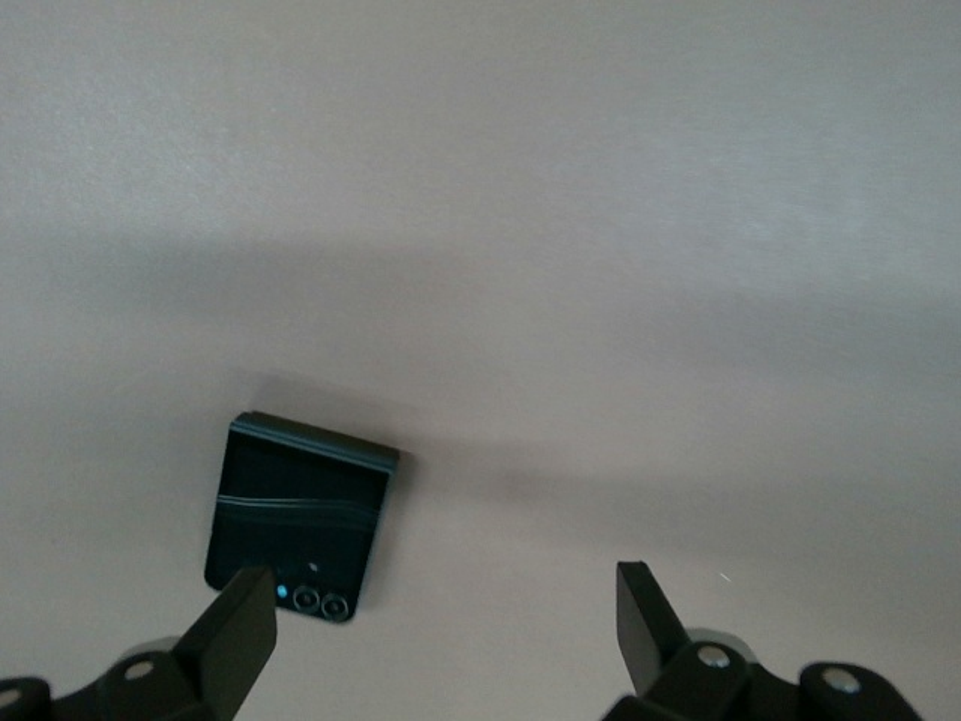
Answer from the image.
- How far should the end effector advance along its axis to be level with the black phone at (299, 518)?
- 82mm
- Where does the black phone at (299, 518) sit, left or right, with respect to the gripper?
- left
